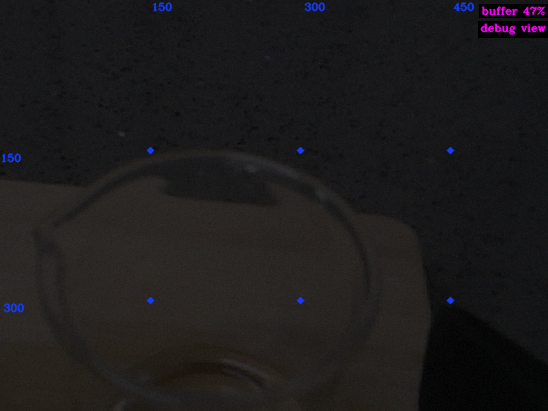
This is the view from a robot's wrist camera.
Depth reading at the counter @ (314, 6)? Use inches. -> Depth: 13.6 in.
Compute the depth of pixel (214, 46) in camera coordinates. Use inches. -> 12.2 in or so.
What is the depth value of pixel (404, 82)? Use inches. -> 11.7 in.
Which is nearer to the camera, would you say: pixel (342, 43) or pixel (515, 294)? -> Pixel (515, 294) is nearer.
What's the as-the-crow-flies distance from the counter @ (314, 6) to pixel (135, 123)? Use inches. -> Estimated: 5.1 in.
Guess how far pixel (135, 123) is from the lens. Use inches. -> 10.2 in from the camera.
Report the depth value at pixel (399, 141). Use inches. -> 10.4 in or so.
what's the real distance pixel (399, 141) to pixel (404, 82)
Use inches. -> ~1.7 in
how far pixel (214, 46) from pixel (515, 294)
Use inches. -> 6.5 in
